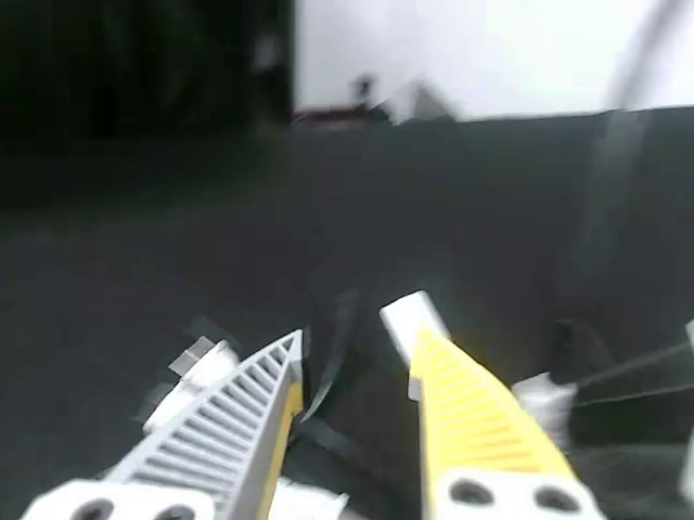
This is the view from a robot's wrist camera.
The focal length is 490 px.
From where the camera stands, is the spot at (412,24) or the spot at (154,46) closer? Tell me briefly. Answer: The spot at (154,46) is nearer the lens.
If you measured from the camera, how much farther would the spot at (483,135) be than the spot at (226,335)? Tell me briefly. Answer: Around 20.9 centimeters deeper.
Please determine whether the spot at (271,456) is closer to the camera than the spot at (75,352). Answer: yes
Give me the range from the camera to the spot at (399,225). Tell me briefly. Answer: Depth: 40.5 centimeters.
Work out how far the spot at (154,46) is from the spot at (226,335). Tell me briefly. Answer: Estimated: 24.9 centimeters.
